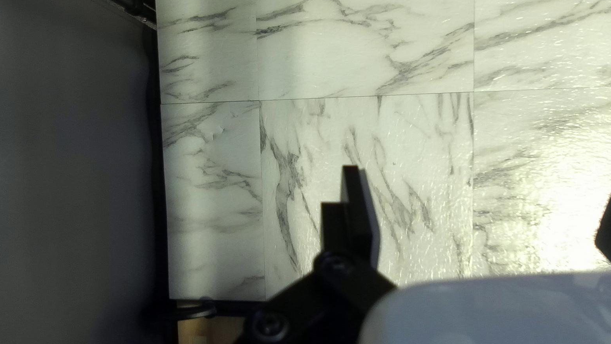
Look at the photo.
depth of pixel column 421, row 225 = 24 inches
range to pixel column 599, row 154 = 23 inches
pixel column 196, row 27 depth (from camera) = 25 inches
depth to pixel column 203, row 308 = 25 inches
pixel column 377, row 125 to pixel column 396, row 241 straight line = 7 inches
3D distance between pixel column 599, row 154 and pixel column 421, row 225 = 10 inches
